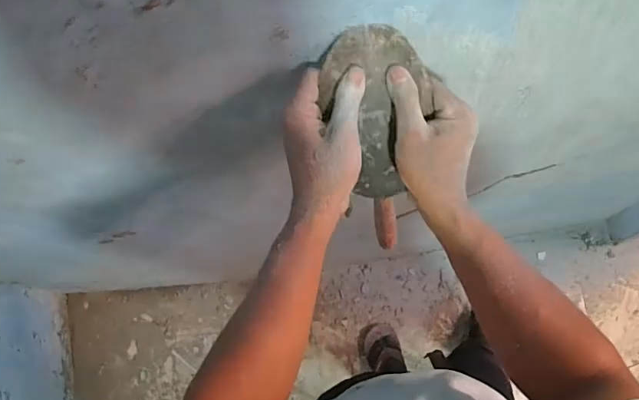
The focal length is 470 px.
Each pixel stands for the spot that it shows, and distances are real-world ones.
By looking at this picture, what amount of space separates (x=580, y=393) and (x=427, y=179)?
0.24 metres

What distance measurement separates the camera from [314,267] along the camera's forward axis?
1.371ft

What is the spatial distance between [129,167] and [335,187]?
1.206 ft

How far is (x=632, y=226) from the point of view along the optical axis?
1.23m

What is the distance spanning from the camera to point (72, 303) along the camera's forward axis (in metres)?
1.55

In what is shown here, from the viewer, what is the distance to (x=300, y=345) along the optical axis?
42.2 cm

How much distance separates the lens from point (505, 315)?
0.39 m

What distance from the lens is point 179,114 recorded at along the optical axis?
19.95 inches

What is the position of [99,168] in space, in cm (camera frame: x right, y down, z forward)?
(-31.8, -3.9, 62.6)

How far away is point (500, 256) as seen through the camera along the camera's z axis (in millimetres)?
396

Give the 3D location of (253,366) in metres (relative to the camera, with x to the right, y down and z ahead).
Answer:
(-0.062, 0.149, 0.403)

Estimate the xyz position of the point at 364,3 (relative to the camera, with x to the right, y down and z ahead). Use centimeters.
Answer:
(3.4, -16.2, 36.5)

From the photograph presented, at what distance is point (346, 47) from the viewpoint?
0.40m

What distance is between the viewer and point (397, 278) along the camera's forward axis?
4.891 ft
